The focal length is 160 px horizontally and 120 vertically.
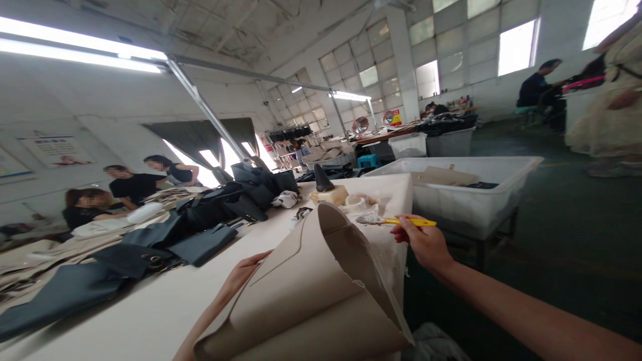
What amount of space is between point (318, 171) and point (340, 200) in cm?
16.2

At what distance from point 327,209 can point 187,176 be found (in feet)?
8.818

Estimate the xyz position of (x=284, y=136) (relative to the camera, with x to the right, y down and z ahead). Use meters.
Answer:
(-1.725, -2.659, 6.951)

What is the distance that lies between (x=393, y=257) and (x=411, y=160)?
119.2 centimetres

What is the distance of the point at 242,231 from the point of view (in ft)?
2.150

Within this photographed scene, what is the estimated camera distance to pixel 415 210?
953 mm

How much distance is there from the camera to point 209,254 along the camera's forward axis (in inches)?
21.63

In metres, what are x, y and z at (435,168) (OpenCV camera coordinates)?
(0.791, -0.127, 1.143)

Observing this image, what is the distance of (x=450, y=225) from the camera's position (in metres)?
0.820

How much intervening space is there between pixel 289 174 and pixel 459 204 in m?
0.856

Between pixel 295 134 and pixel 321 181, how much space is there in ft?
25.399

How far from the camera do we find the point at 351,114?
784.9 centimetres

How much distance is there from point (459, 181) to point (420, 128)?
2.434m

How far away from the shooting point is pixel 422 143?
2.403 meters

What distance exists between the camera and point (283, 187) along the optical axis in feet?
2.961

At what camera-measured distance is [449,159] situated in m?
1.075

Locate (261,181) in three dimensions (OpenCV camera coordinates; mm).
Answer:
(-329, -7, 834)

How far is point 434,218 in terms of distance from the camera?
87.2 centimetres
